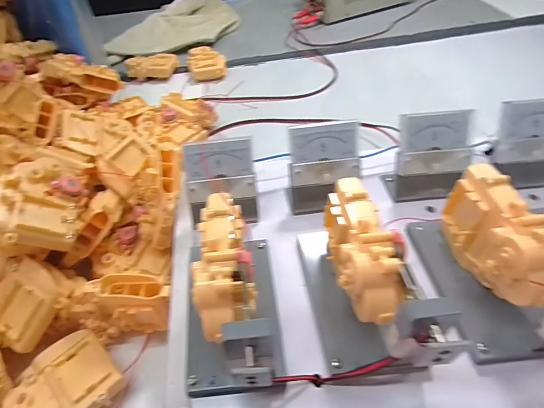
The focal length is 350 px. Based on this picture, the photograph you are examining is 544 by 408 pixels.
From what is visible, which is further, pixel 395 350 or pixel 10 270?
pixel 10 270

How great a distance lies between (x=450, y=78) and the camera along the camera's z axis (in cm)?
67.4

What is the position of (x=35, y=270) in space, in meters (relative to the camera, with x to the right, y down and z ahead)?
(-0.213, 0.059, 0.296)

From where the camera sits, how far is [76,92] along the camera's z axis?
48.8 cm

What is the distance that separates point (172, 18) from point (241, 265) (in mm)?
821

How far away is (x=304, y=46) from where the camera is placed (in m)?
0.75

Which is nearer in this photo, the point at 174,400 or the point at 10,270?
the point at 174,400

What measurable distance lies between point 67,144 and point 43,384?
10.36 inches

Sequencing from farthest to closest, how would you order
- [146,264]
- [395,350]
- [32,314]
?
[146,264]
[32,314]
[395,350]

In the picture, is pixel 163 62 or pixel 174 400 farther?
pixel 163 62

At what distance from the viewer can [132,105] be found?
1.626 ft

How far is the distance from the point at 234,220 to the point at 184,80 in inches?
20.36

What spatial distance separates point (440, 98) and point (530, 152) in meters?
0.33

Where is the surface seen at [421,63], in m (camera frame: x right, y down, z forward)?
(0.286, -0.271, 0.703)

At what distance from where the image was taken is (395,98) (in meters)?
0.64

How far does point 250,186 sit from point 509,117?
242 millimetres

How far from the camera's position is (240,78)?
2.194 ft

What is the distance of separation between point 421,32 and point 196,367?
0.82m

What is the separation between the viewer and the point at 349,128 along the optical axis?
1.055 feet

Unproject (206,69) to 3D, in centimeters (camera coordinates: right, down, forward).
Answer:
(-12.5, -25.1, 64.4)

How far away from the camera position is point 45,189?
0.31 metres

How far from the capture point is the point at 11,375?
27.4 centimetres

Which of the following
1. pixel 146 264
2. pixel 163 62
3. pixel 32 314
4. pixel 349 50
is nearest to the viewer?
pixel 32 314
